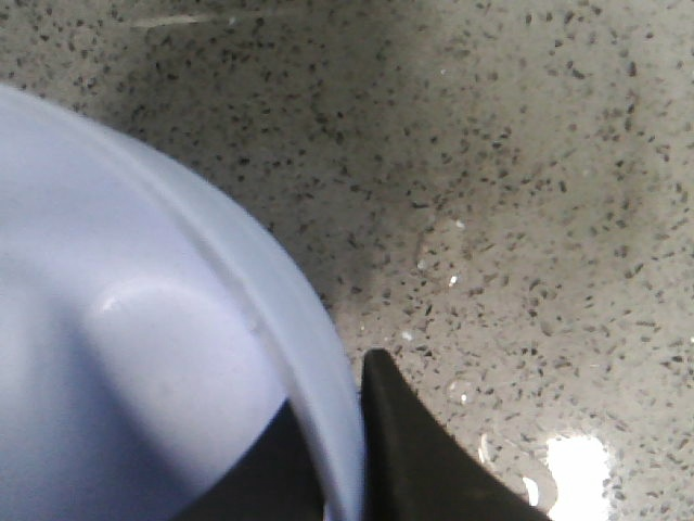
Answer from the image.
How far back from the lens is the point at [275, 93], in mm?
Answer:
It's 150 millimeters away.
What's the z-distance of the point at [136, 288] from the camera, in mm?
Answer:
That's 153 millimeters.
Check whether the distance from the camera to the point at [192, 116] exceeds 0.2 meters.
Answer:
no
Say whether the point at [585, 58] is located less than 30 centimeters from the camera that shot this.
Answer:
yes
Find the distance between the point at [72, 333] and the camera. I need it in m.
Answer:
That's 0.156 meters.
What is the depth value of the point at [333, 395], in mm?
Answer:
Somewhere near 90 millimeters.
